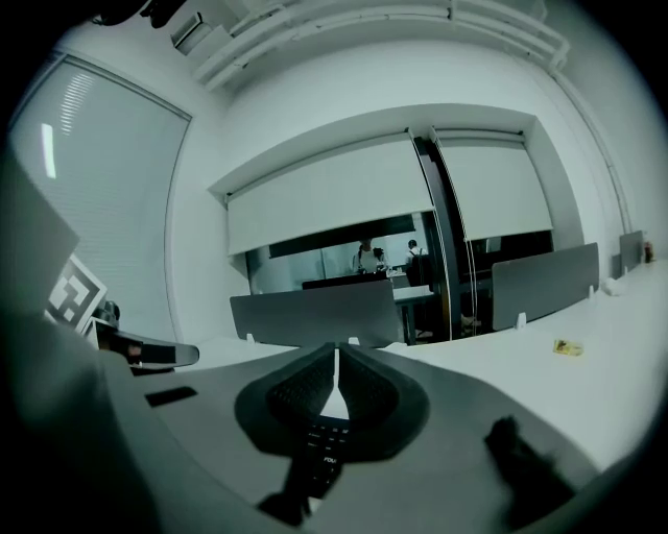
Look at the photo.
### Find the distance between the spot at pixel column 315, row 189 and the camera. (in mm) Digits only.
783

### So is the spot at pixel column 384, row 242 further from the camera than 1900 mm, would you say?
no

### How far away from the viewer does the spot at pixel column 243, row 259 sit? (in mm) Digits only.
1149

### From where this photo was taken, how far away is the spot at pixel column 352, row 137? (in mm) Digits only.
705

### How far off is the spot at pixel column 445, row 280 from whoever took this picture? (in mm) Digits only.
670

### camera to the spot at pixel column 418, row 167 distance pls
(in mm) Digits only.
640

